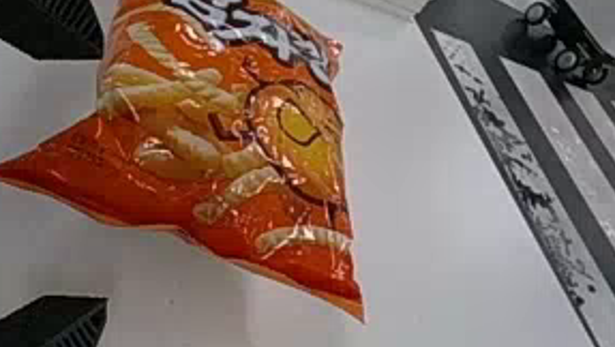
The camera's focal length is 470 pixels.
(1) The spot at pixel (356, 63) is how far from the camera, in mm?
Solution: It's 454 mm away.
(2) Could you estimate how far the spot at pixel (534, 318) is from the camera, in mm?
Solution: 398 mm or so.
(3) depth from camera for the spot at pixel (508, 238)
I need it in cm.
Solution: I'd estimate 43.9 cm.
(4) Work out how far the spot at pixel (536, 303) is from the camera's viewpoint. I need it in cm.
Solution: About 41.2 cm.
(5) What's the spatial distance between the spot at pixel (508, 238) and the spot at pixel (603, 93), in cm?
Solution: Just about 468.5 cm.
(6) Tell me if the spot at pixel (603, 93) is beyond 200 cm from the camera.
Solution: Yes
